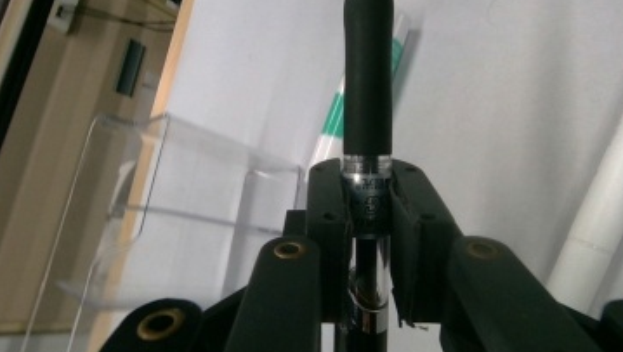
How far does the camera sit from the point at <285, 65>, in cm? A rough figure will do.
27 cm
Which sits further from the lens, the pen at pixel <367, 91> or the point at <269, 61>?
The point at <269, 61>
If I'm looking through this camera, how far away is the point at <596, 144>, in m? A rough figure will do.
0.13 m
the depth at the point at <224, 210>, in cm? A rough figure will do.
25 cm
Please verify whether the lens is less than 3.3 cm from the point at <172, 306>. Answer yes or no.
No
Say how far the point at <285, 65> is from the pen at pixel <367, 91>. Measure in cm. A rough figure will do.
20 cm
